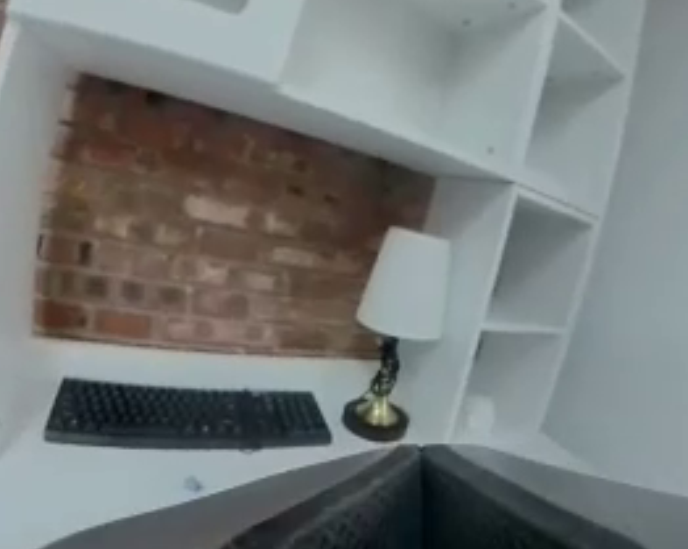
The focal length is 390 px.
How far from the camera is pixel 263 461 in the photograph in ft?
1.97

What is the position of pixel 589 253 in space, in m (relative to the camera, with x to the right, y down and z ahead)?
(0.521, -0.041, 0.751)

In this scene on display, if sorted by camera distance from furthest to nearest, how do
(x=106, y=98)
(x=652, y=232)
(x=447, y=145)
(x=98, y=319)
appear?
(x=652, y=232)
(x=98, y=319)
(x=106, y=98)
(x=447, y=145)

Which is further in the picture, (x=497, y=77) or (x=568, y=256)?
(x=568, y=256)

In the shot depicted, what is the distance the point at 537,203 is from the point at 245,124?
1.843 ft

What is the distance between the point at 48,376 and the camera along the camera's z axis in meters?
0.59

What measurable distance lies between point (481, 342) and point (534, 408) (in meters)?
0.23

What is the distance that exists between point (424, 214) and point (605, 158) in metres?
0.43

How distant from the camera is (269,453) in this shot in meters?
0.62

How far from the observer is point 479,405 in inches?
30.67

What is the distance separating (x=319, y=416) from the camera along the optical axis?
70.8 cm

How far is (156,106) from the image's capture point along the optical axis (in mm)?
660

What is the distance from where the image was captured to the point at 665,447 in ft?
2.45

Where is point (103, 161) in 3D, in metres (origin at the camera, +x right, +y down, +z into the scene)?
(-0.428, -0.193, 0.653)

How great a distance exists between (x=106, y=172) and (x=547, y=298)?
0.92 metres

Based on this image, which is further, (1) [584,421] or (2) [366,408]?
(1) [584,421]

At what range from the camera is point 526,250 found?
35.41 inches

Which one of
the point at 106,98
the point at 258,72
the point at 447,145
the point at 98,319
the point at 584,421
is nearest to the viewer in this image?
the point at 258,72

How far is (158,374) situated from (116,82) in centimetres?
51.2

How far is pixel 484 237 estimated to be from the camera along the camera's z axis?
67.2cm

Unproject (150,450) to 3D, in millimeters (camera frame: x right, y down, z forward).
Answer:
(-289, 259, 554)

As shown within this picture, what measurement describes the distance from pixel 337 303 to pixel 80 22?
2.293 ft

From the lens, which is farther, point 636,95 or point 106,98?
point 636,95
